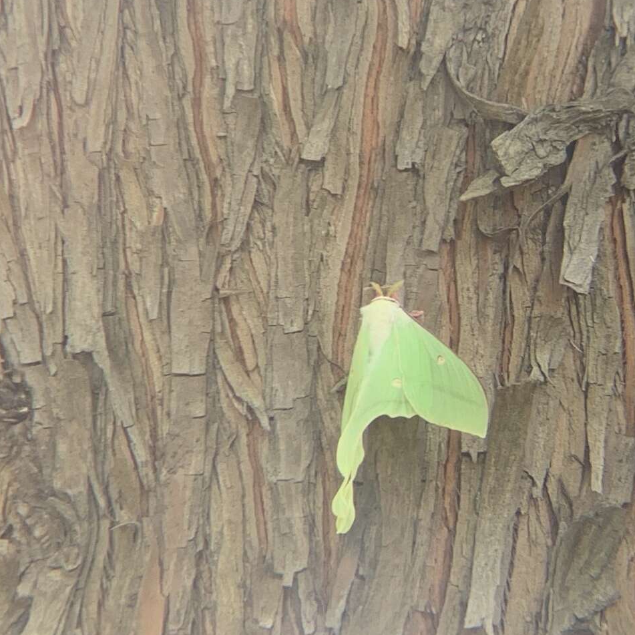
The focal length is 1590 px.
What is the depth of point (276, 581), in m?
0.575
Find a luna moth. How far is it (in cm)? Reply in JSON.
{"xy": [400, 388], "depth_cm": 56.2}
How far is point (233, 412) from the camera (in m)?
0.583
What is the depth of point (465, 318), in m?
0.590
